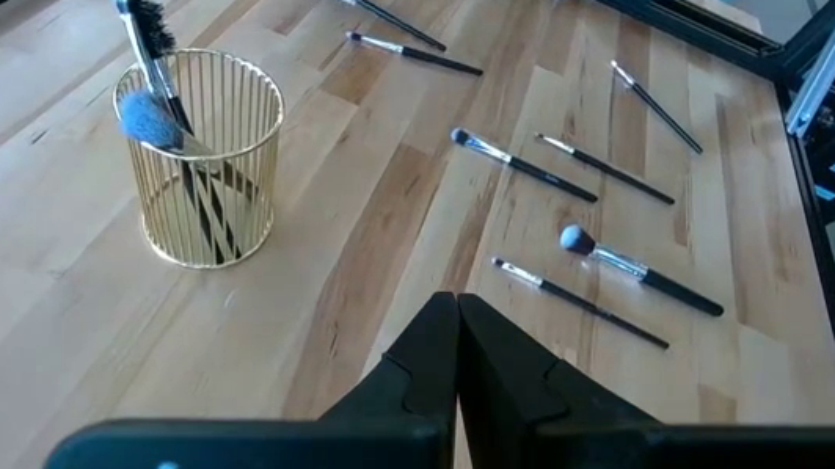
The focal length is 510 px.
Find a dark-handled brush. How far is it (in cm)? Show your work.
Pixel: (578, 242)
Edge pixels: (562, 232), (722, 312)
Size in the image = √((722 − 562)² + (312 − 232)²) = 179 px
Real size ≈ 14.7 cm
Distance = focal length × real size / size in the image = 510 × 14.7 / 179 = 41.9 cm
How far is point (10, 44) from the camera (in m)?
0.369
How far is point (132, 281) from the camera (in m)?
0.298
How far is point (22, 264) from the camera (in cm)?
28.6
